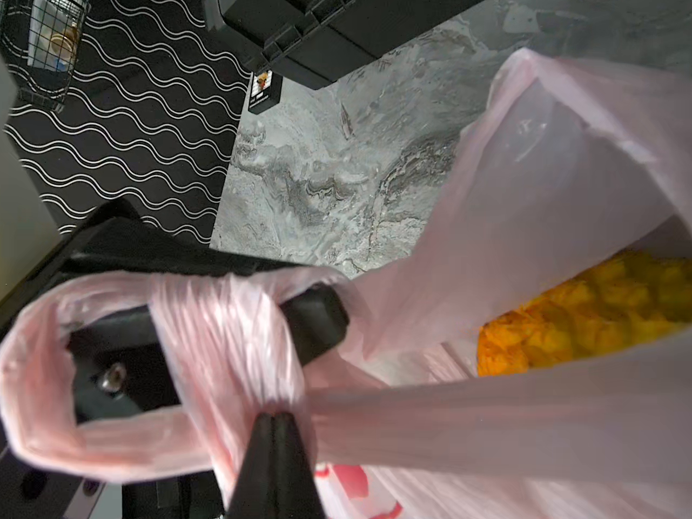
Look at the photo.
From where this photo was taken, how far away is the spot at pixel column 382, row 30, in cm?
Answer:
35.7
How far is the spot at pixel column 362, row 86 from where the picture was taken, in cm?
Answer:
41.9
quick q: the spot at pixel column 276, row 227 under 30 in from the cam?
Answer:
yes
